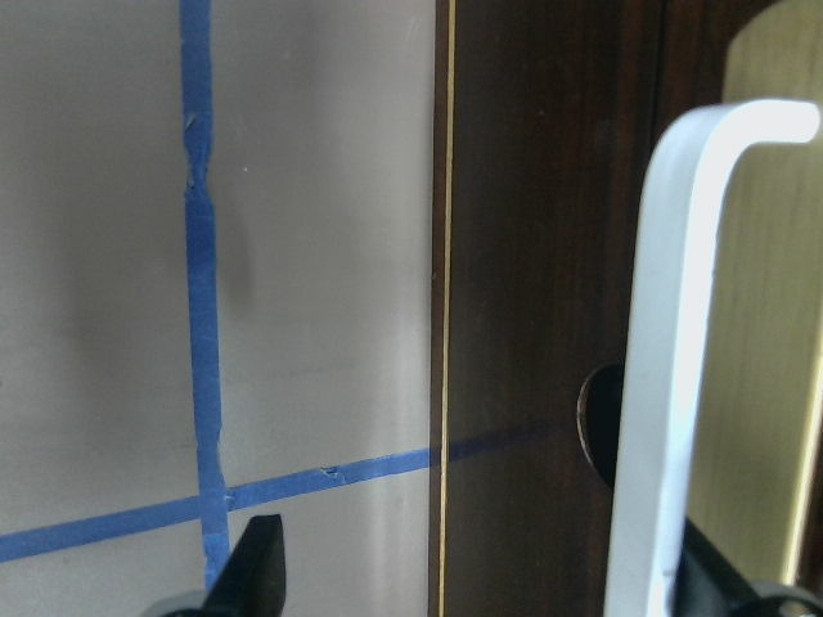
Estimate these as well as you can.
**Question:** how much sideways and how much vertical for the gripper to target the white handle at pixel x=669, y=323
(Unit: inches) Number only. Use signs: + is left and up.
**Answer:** (-1.6, 2.3)

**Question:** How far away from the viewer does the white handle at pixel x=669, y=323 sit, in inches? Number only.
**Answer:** 5.0

